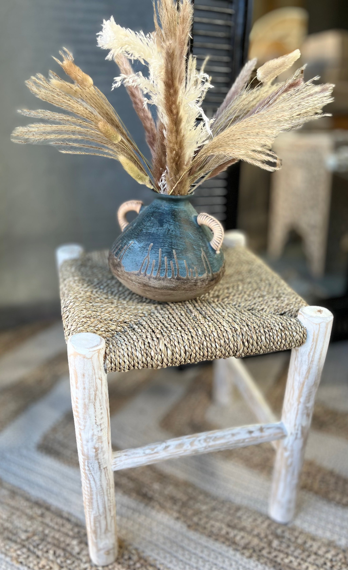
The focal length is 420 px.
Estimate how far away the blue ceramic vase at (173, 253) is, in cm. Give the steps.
Opposite edges: (108, 254), (223, 255)
Physical span: about 17.1 cm
Span in the image = sqrt((223 - 108)^2 + (255 - 254)^2) = 115 px
Distance from the camera = focal length * physical span / span in the image = 420 * 17.1 / 115 = 62.5 cm
